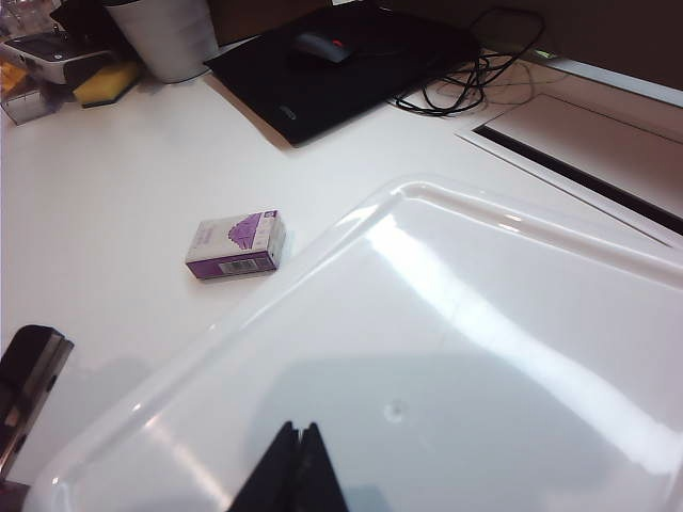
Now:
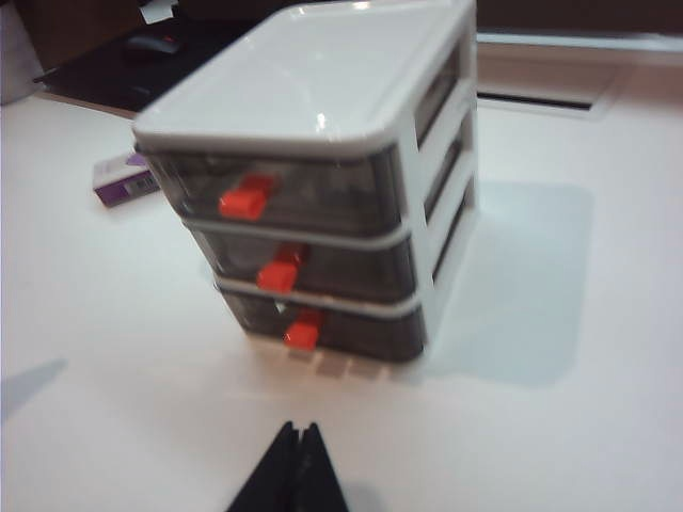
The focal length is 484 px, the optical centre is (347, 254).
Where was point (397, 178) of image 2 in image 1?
out of view
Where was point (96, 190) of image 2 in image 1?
[188, 263]
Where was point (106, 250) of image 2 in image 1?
[173, 351]
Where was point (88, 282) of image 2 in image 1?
[137, 398]
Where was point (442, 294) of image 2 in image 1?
out of view
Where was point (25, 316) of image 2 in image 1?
[68, 420]
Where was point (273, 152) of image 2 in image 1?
out of view
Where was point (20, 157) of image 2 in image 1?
[159, 164]
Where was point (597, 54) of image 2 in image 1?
out of view
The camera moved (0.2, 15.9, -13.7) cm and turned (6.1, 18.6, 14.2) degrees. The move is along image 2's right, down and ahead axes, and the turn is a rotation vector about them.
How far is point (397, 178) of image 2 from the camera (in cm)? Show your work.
Same point in image 1: out of view, so can't triangulate
Depth by eye ≈ 20.0 cm
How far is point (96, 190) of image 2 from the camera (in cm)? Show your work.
Same point in image 1: (188, 263)
Lens distortion: small
Corrected for the turn = (188, 263) rotated by (-6.1, -18.6, -14.2) degrees = (-1, 390)
Parallax in y = 390 - 190 = 200 px
Pixels from centre = 390 - 254 = 136 px
Depth = (focal length * move down - pixels from centre * move ahead) / parallax = (484 * 15.9 - 136 * (-13.7)) / 200 = (7695.6 - (-1863.2)) / 200 = 9558.8 / 200 = 47.8 cm
